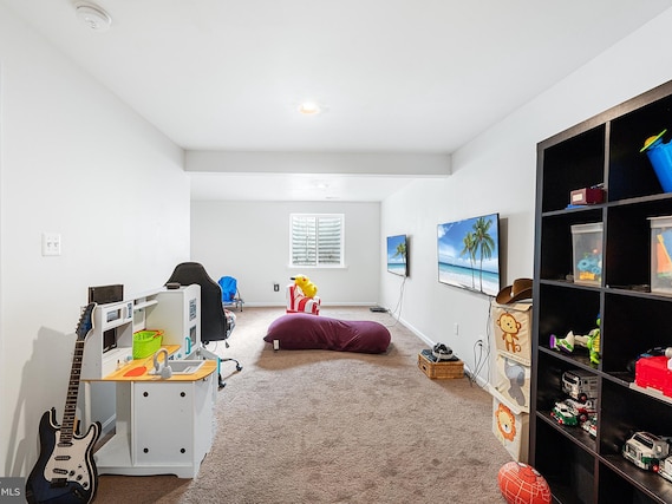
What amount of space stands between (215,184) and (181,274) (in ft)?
9.09

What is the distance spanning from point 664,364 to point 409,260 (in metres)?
4.25

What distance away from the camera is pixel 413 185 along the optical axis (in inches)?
206

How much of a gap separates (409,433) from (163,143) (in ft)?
10.6

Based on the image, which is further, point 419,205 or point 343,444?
point 419,205

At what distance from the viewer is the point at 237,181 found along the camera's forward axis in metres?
5.04

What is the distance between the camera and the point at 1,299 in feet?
4.71

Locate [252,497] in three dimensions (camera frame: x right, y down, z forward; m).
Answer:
(-0.44, 1.29, 1.74)

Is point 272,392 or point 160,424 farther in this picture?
point 272,392

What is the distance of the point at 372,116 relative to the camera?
2722mm

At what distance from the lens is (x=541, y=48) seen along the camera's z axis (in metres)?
1.82

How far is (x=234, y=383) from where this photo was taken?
3184 mm

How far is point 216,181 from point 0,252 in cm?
371

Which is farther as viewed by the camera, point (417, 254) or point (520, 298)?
point (417, 254)

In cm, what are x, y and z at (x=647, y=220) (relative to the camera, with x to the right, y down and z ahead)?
(127, -13, 143)

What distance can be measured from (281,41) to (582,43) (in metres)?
1.55

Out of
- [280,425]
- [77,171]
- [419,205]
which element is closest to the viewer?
[77,171]

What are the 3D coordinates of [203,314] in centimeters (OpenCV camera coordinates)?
(-121, 57, 300)

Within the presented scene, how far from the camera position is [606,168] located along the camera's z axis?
1457mm

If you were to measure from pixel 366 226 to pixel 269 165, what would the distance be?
4.19m

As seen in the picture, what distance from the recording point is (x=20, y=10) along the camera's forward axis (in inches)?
57.6

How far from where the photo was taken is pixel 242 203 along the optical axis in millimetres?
7291

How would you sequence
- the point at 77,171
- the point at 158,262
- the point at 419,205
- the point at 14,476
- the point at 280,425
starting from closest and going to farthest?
the point at 14,476 < the point at 77,171 < the point at 280,425 < the point at 158,262 < the point at 419,205
